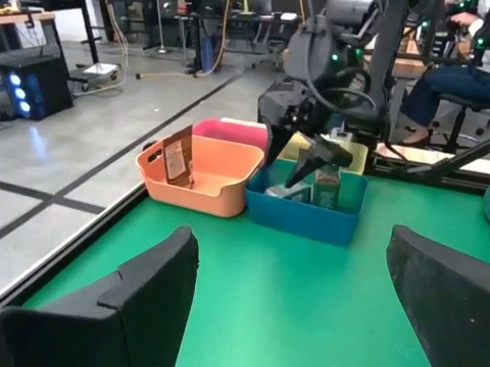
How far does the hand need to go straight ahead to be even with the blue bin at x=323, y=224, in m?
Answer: That'd be 0.379 m.
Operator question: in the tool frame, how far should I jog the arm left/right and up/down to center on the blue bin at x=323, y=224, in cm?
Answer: You'd move 8.7 cm to the right and 18.2 cm down.
